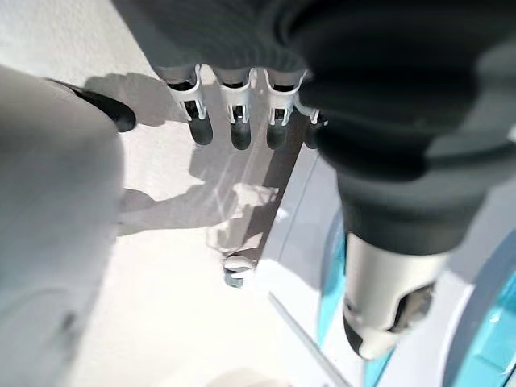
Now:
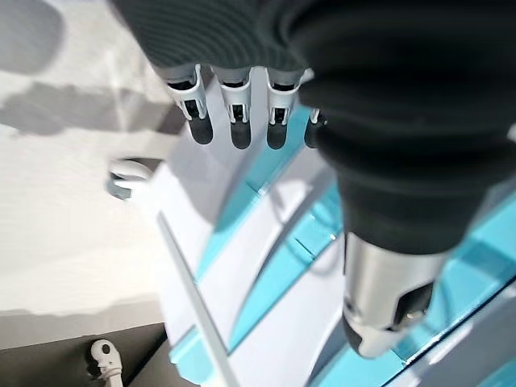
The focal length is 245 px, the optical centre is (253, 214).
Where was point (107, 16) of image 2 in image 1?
[213, 169]
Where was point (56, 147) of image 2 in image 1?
[189, 260]
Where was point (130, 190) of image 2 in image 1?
[242, 279]
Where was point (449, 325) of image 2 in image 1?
out of view
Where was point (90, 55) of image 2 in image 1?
[205, 195]
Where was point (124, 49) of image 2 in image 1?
[224, 184]
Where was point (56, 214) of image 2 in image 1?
[190, 310]
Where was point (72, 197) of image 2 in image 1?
[199, 294]
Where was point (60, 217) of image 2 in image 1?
[192, 311]
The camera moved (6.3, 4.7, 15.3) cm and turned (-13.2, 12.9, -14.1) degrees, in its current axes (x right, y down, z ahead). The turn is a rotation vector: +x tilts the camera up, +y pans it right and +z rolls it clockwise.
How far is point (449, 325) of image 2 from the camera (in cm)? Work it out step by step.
In image 1: out of view, so can't triangulate
Depth ≈ 18.0 cm
